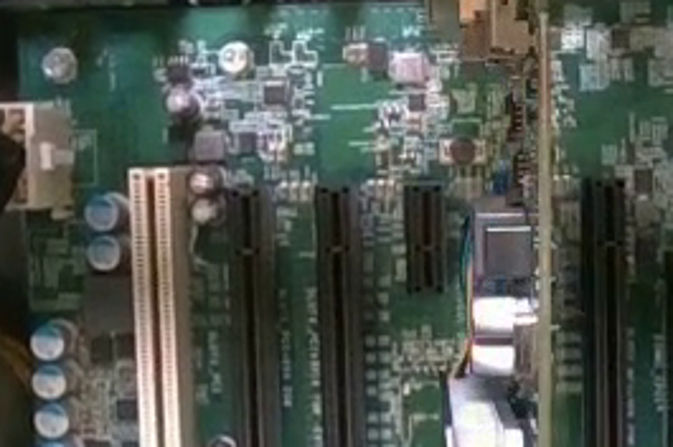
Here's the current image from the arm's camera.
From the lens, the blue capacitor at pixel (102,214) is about 228 mm away.
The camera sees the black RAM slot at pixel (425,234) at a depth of 228 mm.
